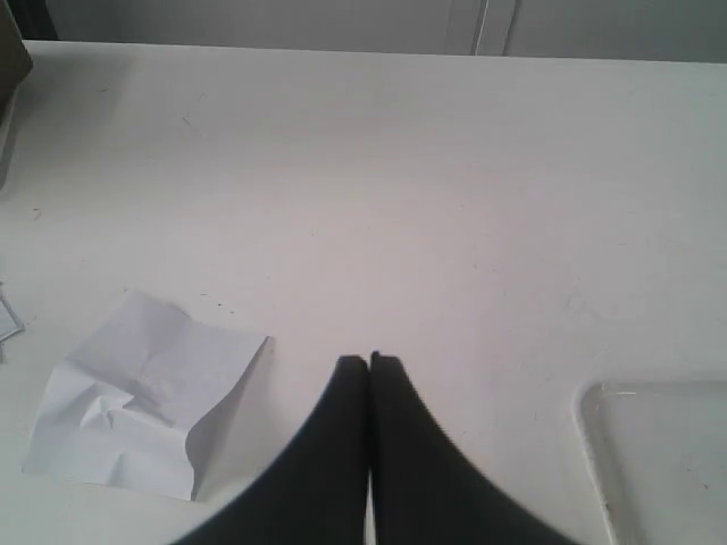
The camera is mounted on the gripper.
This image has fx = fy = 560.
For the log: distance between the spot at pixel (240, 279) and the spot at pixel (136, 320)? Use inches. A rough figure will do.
3 in
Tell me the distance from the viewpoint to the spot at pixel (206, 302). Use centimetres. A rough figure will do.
42 cm
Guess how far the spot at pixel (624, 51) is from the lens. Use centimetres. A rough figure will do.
115 cm
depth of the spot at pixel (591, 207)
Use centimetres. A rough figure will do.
52 cm
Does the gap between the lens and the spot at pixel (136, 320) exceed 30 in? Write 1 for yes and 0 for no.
0
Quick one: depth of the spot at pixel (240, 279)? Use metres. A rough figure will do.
0.44 m
